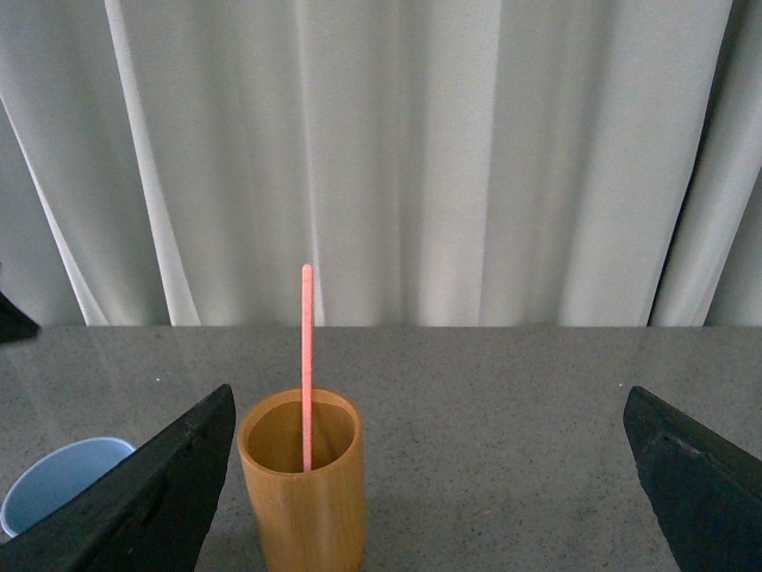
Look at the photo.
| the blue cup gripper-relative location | 23 centimeters to the left, 20 centimeters down, 15 centimeters forward. |
